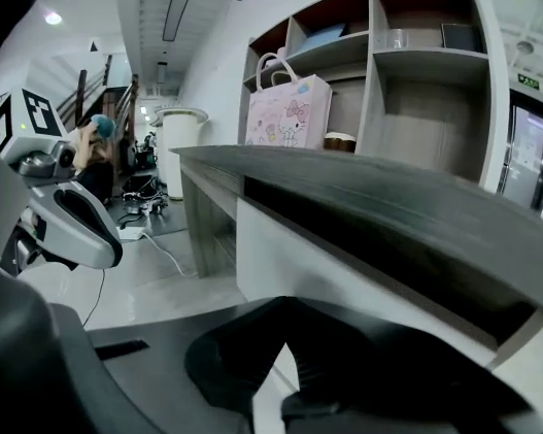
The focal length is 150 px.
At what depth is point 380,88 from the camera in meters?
0.259

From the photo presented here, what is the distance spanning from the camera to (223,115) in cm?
113.6

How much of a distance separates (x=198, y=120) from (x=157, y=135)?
750mm

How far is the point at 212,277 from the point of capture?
2.969ft

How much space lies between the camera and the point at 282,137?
495 millimetres

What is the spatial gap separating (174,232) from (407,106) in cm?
110.2

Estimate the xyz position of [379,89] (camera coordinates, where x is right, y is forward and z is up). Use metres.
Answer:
(0.249, 0.258, 0.310)

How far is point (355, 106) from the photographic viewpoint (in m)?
0.376

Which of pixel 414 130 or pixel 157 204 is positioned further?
pixel 157 204

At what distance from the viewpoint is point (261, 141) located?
1.931 feet

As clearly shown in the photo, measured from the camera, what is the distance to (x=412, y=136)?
27.1 centimetres

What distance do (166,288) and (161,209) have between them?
0.542 meters

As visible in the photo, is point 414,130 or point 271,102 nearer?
point 414,130

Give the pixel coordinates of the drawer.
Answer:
(333,282)

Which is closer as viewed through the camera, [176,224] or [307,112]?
[307,112]

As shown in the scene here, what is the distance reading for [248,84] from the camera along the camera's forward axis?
0.610 m

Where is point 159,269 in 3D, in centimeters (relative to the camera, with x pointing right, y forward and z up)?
(-68.0, 81.7, -30.9)

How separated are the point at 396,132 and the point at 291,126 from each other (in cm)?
31.0
